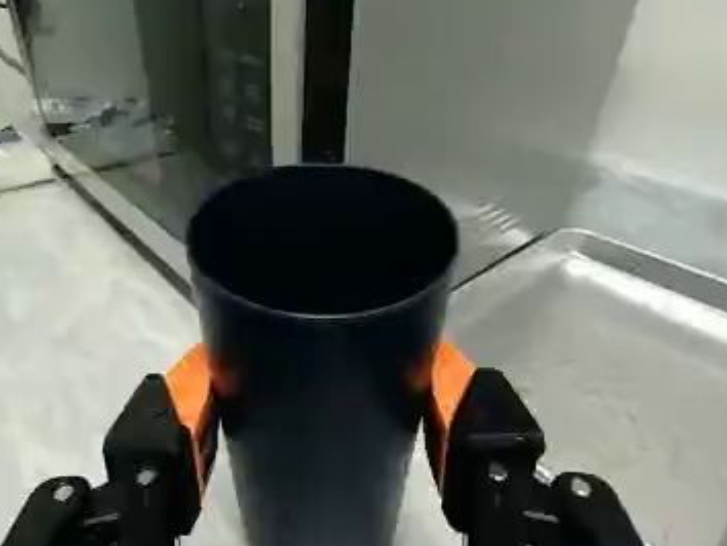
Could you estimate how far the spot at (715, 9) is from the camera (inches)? 17.8 in
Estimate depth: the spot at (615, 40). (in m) 0.441 m
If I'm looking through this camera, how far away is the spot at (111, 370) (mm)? 348 mm
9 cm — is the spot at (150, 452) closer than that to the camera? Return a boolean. false
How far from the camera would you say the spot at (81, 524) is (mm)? 110 mm
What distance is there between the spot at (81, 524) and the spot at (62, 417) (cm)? 24.2 cm
